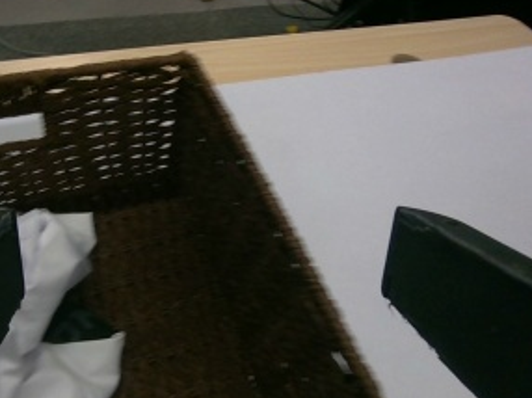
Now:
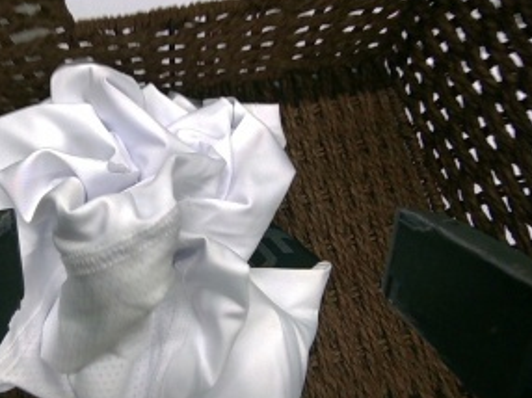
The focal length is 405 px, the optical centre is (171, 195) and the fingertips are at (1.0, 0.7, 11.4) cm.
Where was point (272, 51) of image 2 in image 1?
[82, 173]
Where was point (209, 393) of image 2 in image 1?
out of view
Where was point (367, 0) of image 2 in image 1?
[138, 138]
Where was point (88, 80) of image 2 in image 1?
out of view
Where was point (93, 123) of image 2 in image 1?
out of view
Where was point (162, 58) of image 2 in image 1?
out of view
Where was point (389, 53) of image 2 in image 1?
[175, 171]
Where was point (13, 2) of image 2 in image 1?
out of view
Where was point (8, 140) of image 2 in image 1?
out of view
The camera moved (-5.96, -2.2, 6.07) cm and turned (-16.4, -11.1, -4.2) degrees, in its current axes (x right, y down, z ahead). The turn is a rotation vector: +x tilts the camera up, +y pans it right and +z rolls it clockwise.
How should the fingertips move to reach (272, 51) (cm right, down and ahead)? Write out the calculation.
In image 1: (82, 173)
Lens distortion: small
With the camera's turn undone = (82, 173) rotated by (16.4, 11.1, 4.2) degrees = (166, 49)
Parallax in x = 166 - 272 = -106 px
Pixels from centre = 166 - 171 = -5 px
Depth = (focal length × move right - pixels from centre × move ahead) / parallax = (405 × (-5.96) - (-5) × 6.07) / (-106) = (-2413.8 - (-30.35)) / (-106) = -2383.45 / (-106) = 22.5 cm
Right of the camera = (x - centre x) × depth / focal length = (272 - 171) × 22.5 / 405 = 5.6 cm
Down from the camera = (y - centre y) × depth / focal length = (51 - 195) × 22.5 / 405 = -8.0 cm
From the fingertips = (right, down, depth) - fingertips = (5.6, -8.0, 22.5) - (1.0, 0.7, 11.4) = (4.6, -8.7, 11.1) cm
Would the fingertips close on that exact spot? no
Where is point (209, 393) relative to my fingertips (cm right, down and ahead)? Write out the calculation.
In image 1: out of view, so can't triangulate
Depth ≈ 15.7 cm
Right of the camera = (x - centre x) × depth / focal length = (209 - 171) × 15.7 / 405 = 1.5 cm
Down from the camera = (y - centre y) × depth / focal length = (393 - 195) × 15.7 / 405 = 7.7 cm
From the fingertips = (right, down, depth) - fingertips = (1.5, 7.7, 15.7) - (1.0, 0.7, 11.4) = (0.5, 7.0, 4.3) cm
Would the fingertips close on that exact spot? no
